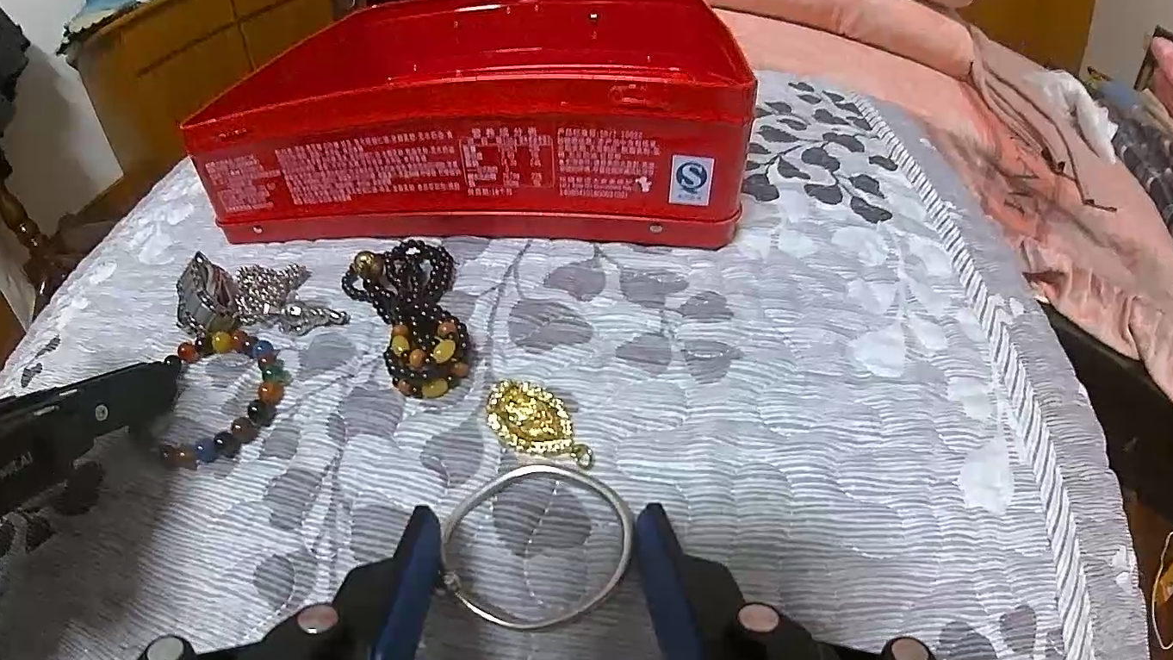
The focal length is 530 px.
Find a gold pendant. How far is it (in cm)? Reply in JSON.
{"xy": [529, 419], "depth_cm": 14.7}
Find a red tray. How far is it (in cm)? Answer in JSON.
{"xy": [534, 111], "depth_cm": 16.2}
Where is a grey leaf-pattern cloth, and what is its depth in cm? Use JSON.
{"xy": [845, 399], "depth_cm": 14.7}
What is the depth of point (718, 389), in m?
0.15
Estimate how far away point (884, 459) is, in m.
0.13
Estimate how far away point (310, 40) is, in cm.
26.1
